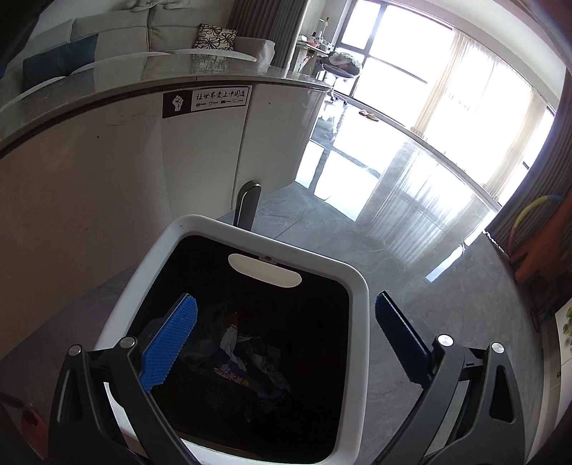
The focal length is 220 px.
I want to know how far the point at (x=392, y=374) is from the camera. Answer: ~40.6 centimetres
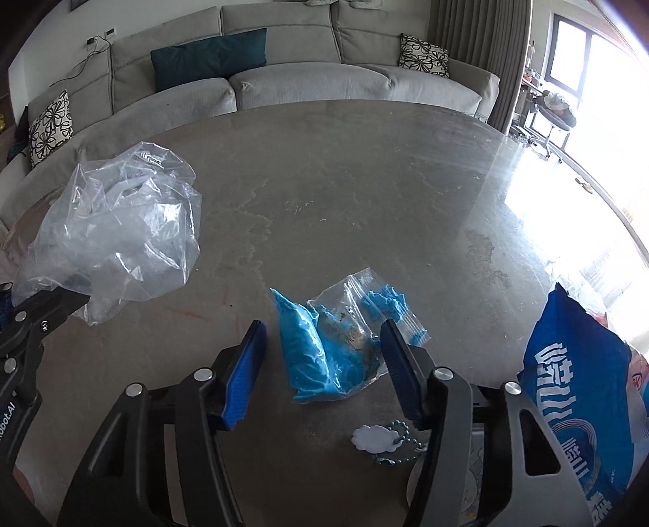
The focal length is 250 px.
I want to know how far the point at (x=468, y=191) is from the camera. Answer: ~22.8 centimetres
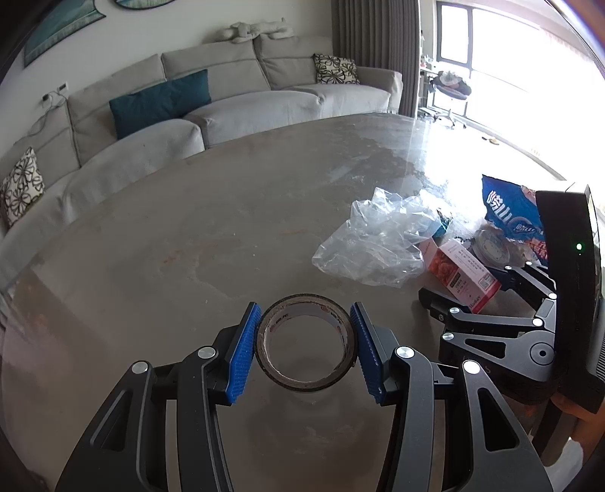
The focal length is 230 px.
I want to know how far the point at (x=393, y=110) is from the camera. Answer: ~163.3 centimetres
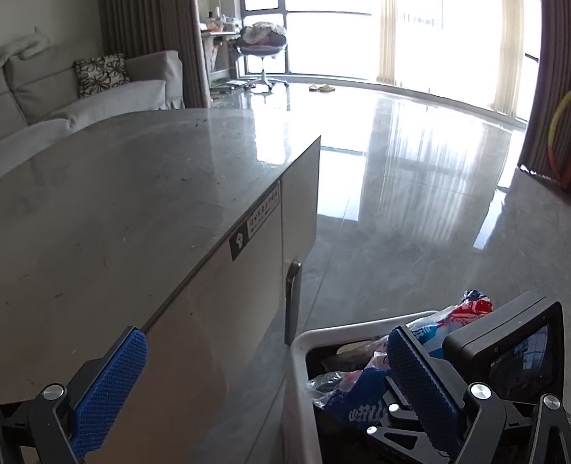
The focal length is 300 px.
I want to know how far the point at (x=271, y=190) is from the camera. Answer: ~33.7 centimetres
